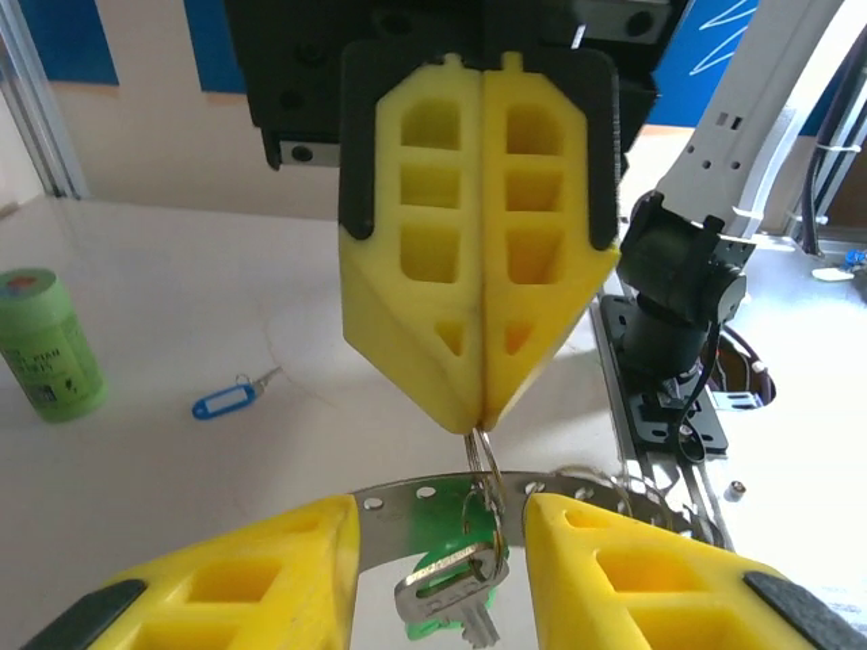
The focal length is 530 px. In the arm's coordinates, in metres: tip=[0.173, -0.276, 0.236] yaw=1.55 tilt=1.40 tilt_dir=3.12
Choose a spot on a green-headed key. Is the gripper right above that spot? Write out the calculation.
Green-headed key: at (454, 582)
Going straight down, the gripper lands at: (441, 579)
Offset right in the picture ≈ 0.003 m
Offset up in the picture ≈ 0.001 m
Picture right, in the arm's axes = (cos(yaw), sin(yaw)) = (cos(1.55), sin(1.55)) = (0.021, 1.000)
Picture up, in the arm's axes = (-sin(yaw), cos(yaw)) = (-1.000, 0.021)
Move = offset right × picture right + offset up × picture up = 0.003 × (0.021, 1.000) + 0.001 × (-1.000, 0.021) = (-0.001, 0.003) m
New position = tip + move = (0.173, -0.276) + (-0.001, 0.003) = (0.172, -0.273) m
Length of the move = √((-0.001)² + 0.003²) = 0.003 m
Lined up (within 0.02 m)? 0.003 < 0.02, so yes
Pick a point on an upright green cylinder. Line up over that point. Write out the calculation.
Upright green cylinder: at (48, 345)
Going straight down, the gripper lands at: (441, 579)
Offset right in the picture ≈ -0.265 m
Offset up in the picture ≈ 0.228 m
Picture right, in the arm's axes = (cos(yaw), sin(yaw)) = (cos(1.55), sin(1.55)) = (0.021, 1.000)
Picture up, in the arm's axes = (-sin(yaw), cos(yaw)) = (-1.000, 0.021)
Move = offset right × picture right + offset up × picture up = -0.265 × (0.021, 1.000) + 0.228 × (-1.000, 0.021) = (-0.234, -0.260) m
New position = tip + move = (0.173, -0.276) + (-0.234, -0.260) = (-0.061, -0.536) m
Length of the move = √((-0.234)² + (-0.260)²) = 0.350 m
Lined up before the move (within 0.02 m)? 0.350 ≥ 0.02, so no
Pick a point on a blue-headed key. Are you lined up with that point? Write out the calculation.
Blue-headed key: at (224, 402)
Going straight down, the gripper lands at: (441, 579)
Offset right in the picture ≈ -0.165 m
Offset up in the picture ≈ 0.247 m
Picture right, in the arm's axes = (cos(yaw), sin(yaw)) = (cos(1.55), sin(1.55)) = (0.021, 1.000)
Picture up, in the arm's axes = (-sin(yaw), cos(yaw)) = (-1.000, 0.021)
Move = offset right × picture right + offset up × picture up = -0.165 × (0.021, 1.000) + 0.247 × (-1.000, 0.021) = (-0.250, -0.160) m
New position = tip + move = (0.173, -0.276) + (-0.250, -0.160) = (-0.077, -0.436) m
Length of the move = √((-0.250)² + (-0.160)²) = 0.297 m
Lined up (within 0.02 m)? 0.297 ≥ 0.02, so no
